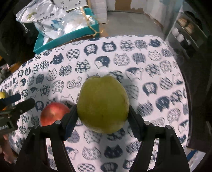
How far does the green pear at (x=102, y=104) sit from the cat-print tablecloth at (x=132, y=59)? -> Looks like 6.8 in.
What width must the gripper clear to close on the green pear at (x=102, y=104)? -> It measures about 2.5 in.
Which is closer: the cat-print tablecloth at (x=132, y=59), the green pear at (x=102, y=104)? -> the green pear
